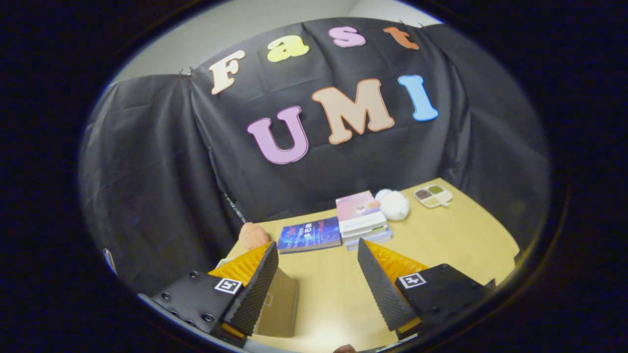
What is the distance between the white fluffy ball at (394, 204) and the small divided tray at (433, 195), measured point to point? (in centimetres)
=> 27.8 cm
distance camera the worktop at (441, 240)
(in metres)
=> Around 0.403 m.
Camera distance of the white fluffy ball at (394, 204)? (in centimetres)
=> I'd estimate 56.1 cm.
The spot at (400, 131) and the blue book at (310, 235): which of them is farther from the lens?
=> The spot at (400, 131).
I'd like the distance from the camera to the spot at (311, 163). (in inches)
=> About 34.6 in.
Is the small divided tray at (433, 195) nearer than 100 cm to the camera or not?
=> yes
